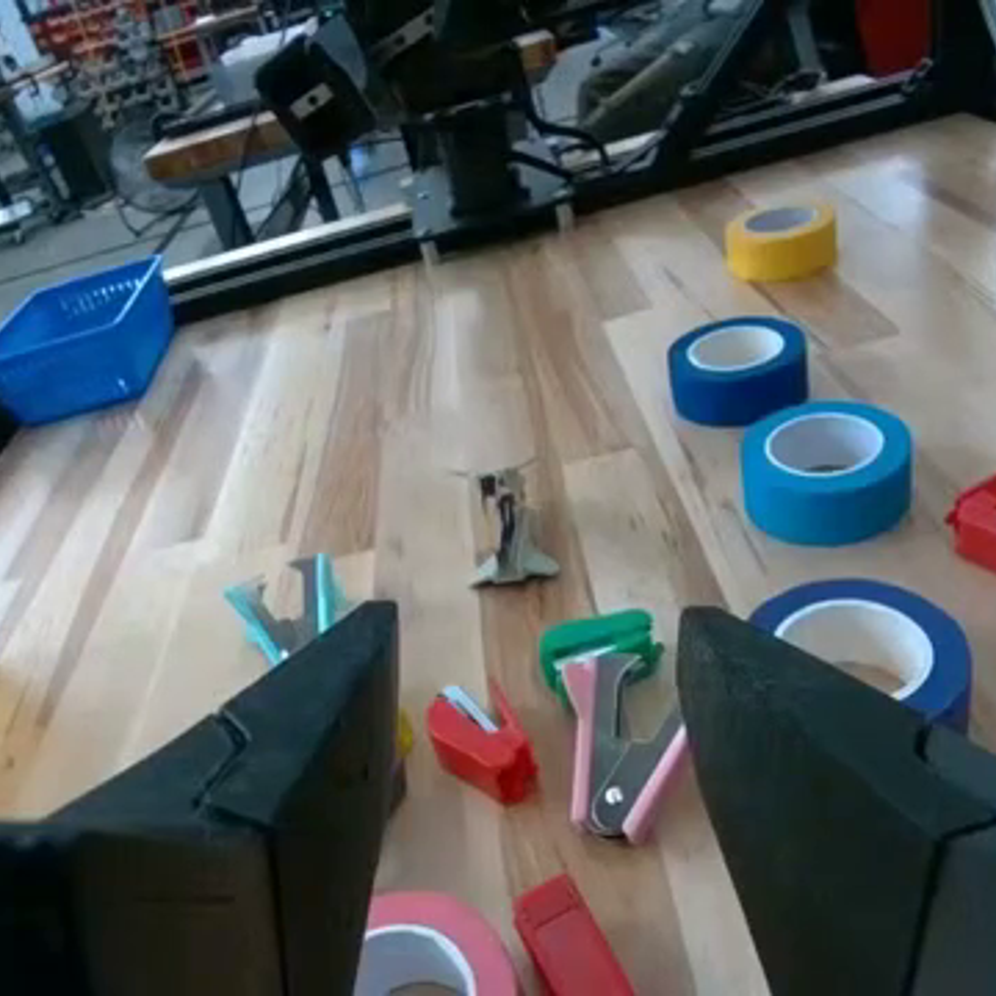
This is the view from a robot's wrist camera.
### Suppose the yellow tape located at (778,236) and the blue tape roll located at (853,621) were shifted, keeping their distances from the camera, so it looked straight through both. Which would be in front, the blue tape roll or the yellow tape?
the blue tape roll

### If one sentence says the blue tape roll is not left of centre and another says the blue tape roll is not right of centre, which sentence is wrong, the second or the first?
the second

### Laying a cloth over one half of the frame, right or left, which half leaves the blue tape roll covered?
right

### Someone sees this photo directly on a screen. Which half, right or left, should they look at to find the yellow tape?
right

### Reading the picture downward from its upper edge, which comes last, the yellow tape or the blue tape roll?
the blue tape roll

### If the image is read out row by row starting from the top, is the blue tape roll reached before the yellow tape?
no

